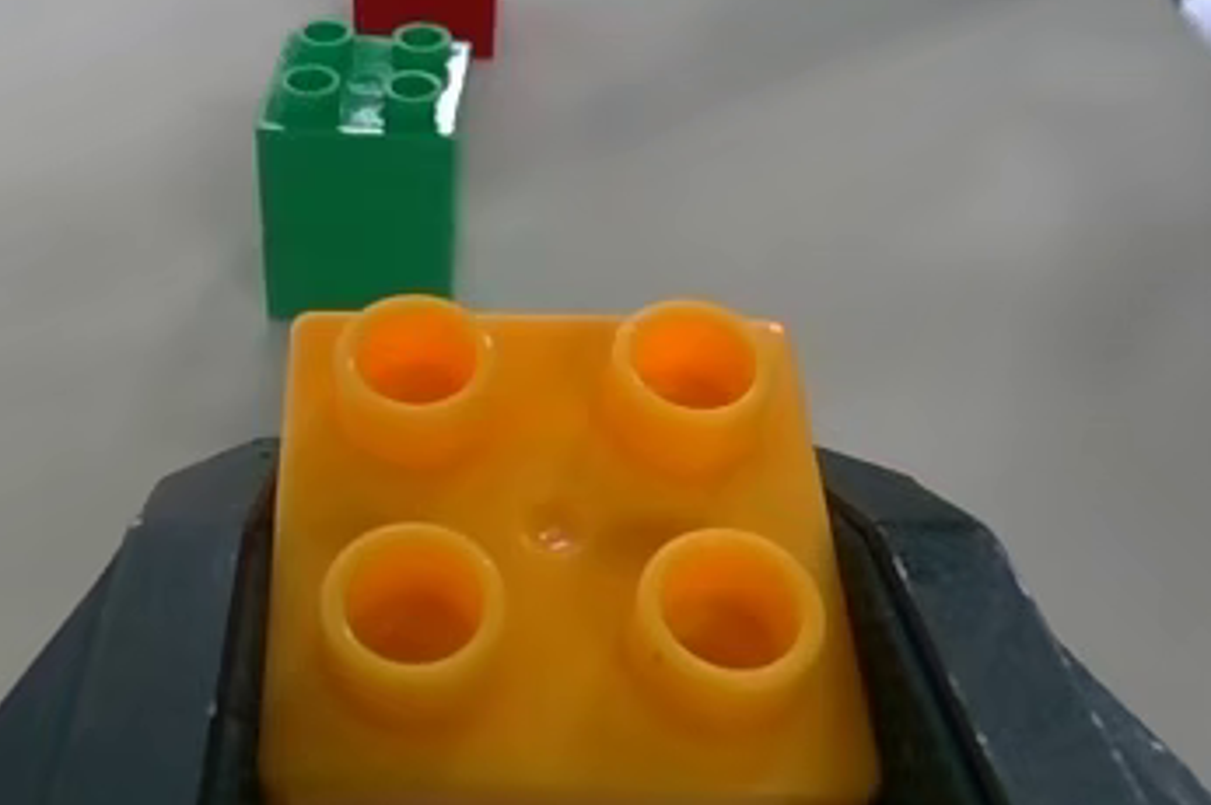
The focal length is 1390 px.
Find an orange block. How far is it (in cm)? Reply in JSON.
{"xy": [572, 757], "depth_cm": 7.1}
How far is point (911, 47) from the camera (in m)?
0.299
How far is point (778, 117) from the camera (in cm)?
27.6
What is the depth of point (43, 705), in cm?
6.7
